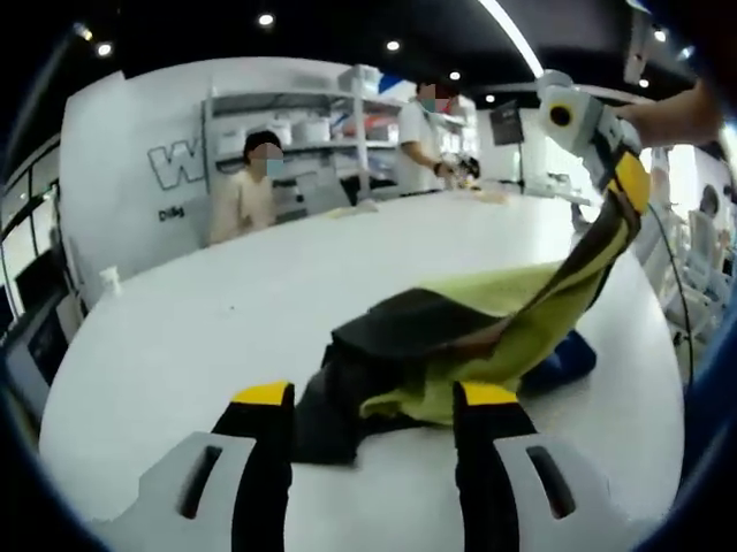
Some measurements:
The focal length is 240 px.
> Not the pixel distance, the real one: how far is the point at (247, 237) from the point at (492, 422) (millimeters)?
960 mm.
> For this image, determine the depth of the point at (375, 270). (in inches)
17.3 in.
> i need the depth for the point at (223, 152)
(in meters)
1.515 m.
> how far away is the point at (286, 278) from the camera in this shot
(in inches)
17.2 in.
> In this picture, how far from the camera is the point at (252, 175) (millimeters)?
1169 mm.
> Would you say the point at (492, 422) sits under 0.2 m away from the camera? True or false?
True.
